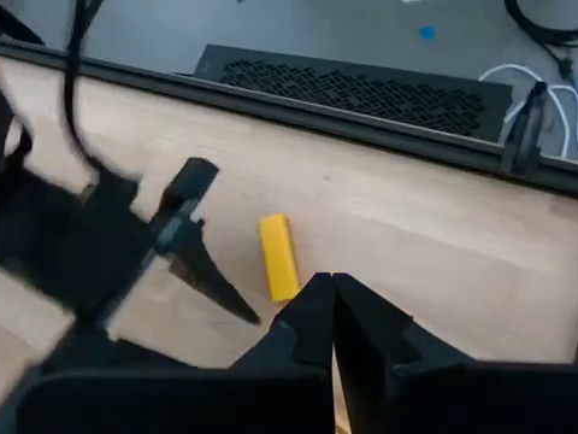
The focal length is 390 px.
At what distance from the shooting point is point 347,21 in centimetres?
141.8

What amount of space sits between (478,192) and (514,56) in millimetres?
1141

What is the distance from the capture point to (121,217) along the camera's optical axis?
0.729ft

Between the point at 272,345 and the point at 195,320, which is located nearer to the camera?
the point at 272,345

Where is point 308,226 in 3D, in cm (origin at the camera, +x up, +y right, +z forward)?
(-0.8, 1.8, 35.2)

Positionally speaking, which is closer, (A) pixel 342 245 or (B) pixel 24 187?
(B) pixel 24 187

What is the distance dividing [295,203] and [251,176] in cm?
5.5

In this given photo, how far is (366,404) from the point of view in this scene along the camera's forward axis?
7.4 centimetres

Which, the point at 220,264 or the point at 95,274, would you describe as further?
the point at 220,264

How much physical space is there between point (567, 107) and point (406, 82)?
75.7cm

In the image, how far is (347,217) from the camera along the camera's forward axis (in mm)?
344

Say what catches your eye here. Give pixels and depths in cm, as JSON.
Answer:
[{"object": "black frame rail", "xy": [324, 122], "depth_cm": 36.2}, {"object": "single yellow block", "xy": [278, 256], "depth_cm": 33.6}]

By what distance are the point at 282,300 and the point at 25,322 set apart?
0.288 metres

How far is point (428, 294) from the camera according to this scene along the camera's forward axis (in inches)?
12.09

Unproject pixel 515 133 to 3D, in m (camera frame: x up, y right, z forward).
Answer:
(0.064, 0.172, 0.292)

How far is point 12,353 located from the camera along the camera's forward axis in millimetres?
409

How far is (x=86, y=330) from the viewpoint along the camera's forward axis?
0.208 metres

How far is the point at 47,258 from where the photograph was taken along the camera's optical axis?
0.205m
